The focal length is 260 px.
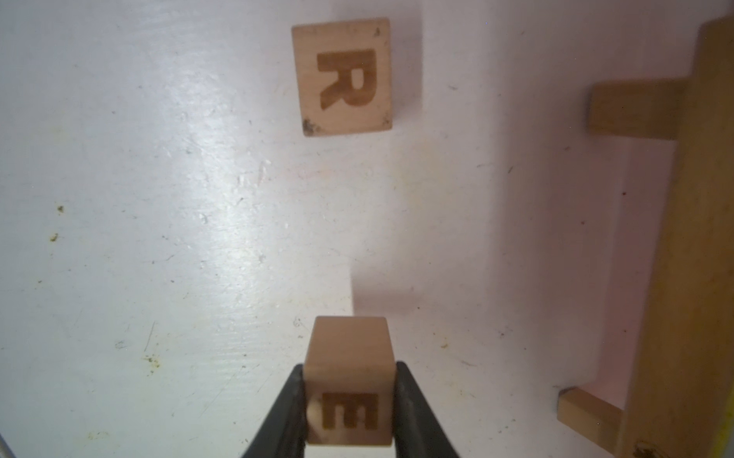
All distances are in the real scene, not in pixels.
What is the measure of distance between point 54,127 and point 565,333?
26.9cm

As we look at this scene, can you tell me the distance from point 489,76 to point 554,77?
0.028m

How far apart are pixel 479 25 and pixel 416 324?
13.3cm

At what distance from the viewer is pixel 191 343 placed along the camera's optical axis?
14.1 centimetres

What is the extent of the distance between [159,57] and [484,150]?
0.143 metres

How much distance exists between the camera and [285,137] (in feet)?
0.374

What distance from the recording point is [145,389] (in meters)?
0.148

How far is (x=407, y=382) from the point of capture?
3.22 inches

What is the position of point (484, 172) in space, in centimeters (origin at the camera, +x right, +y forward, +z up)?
(5.4, 12.4, 2.5)

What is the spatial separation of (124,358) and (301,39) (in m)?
0.181

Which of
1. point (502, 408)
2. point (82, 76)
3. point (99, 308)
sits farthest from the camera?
point (502, 408)

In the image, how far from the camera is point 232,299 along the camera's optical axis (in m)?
0.135

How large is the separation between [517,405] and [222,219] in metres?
0.199

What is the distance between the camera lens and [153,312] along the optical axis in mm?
134

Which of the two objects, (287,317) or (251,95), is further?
(287,317)

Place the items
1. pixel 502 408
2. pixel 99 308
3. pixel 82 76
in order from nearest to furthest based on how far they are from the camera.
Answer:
pixel 82 76
pixel 99 308
pixel 502 408

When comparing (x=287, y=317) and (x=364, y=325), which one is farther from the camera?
(x=287, y=317)

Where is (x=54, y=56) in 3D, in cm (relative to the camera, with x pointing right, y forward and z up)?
(-12.7, 9.9, 6.6)

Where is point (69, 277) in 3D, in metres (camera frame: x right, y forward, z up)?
(-0.153, 0.125, -0.023)

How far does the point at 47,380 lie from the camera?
14.2 cm

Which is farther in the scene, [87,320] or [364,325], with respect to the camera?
[87,320]

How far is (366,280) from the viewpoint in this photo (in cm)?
13.6

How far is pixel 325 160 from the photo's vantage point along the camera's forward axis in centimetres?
11.8
